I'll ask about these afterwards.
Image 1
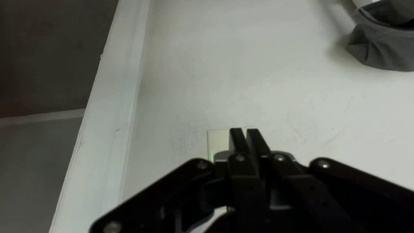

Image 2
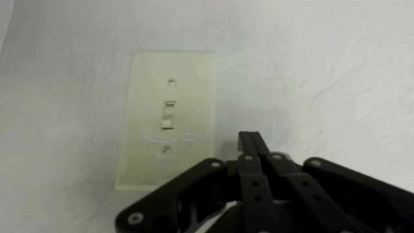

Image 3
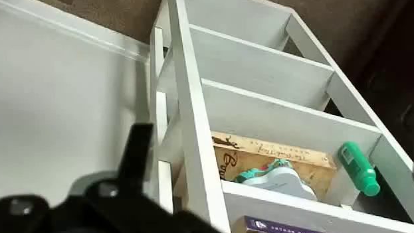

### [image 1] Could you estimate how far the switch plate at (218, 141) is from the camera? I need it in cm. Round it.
41 cm.

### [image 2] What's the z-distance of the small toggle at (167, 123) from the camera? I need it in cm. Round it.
21 cm.

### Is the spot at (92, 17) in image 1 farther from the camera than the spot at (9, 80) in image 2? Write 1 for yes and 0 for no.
1

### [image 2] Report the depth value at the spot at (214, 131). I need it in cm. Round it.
21 cm.

